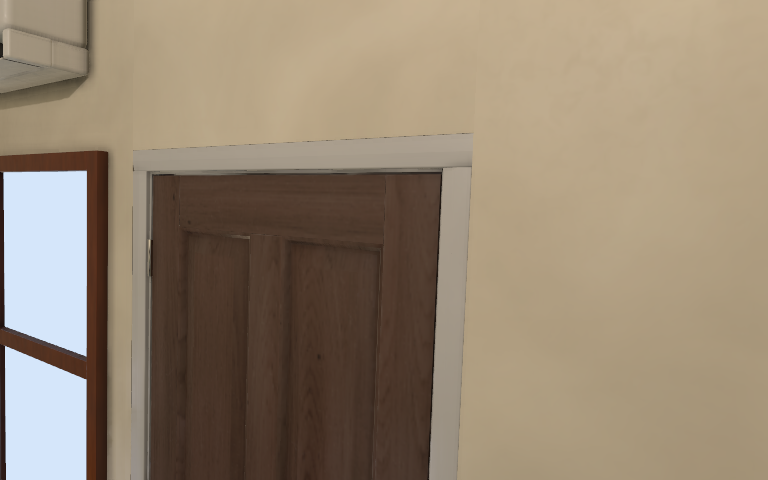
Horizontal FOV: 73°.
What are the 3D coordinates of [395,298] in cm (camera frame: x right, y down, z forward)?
(1.9, 9.9, 88.2)

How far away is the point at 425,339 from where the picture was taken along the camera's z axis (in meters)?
0.852

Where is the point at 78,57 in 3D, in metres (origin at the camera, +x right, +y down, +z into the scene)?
(-0.788, -0.471, 1.344)

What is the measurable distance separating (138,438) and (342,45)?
3.510ft

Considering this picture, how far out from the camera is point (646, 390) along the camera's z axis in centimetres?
65.8

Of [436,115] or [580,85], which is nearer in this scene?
[580,85]

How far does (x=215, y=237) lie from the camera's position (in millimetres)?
1155

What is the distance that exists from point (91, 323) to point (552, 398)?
1.174 meters

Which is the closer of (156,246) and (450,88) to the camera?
(450,88)

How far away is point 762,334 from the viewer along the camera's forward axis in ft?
1.934

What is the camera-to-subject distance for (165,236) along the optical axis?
123.8cm

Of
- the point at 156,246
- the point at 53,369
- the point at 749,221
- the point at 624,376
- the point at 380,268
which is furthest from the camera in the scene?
the point at 53,369

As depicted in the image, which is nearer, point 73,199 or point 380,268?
point 380,268

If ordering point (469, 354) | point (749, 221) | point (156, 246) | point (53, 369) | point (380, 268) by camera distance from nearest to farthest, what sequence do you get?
point (749, 221) → point (469, 354) → point (380, 268) → point (156, 246) → point (53, 369)

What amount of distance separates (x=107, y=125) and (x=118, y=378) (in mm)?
651

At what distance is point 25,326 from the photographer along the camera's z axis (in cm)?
161.5

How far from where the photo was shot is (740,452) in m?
0.605

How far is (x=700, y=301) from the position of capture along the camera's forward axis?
62.2cm

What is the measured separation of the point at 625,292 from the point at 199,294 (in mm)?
891

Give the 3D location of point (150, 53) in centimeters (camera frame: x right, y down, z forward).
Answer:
(-54.7, -43.7, 122.2)

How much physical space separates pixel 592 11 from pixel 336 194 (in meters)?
0.496

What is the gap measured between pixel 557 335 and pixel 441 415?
233 mm

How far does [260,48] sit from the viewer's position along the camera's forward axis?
1019mm
